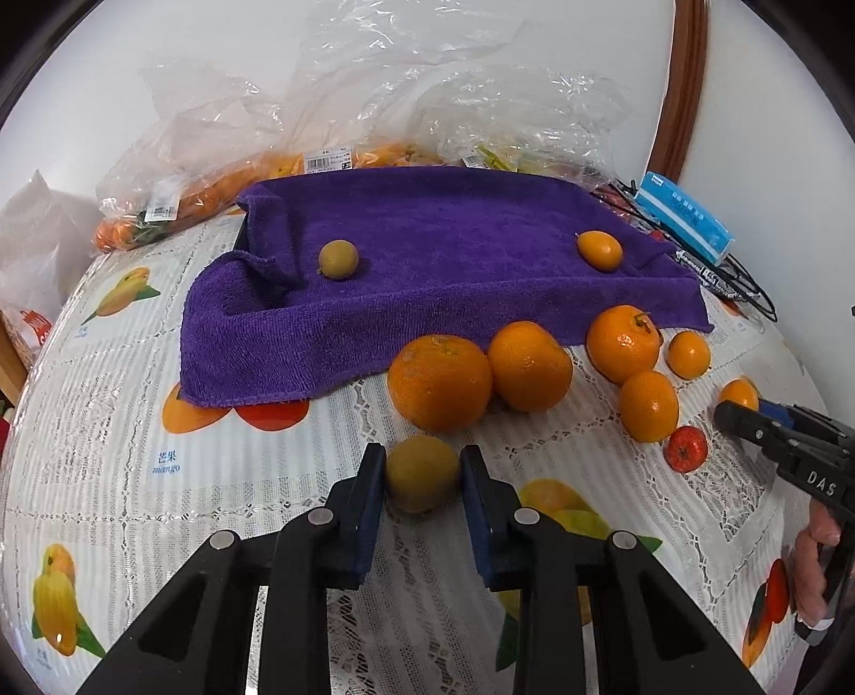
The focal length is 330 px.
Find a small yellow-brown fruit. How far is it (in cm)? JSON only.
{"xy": [421, 472], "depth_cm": 10.3}
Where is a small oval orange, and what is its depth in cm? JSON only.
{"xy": [599, 249], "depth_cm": 22.5}
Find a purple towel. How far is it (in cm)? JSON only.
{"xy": [427, 256], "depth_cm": 21.8}
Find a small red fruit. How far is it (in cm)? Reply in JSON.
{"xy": [684, 449], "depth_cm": 12.1}
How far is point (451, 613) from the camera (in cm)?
8.9
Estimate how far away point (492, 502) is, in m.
0.083
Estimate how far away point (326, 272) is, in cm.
18.4
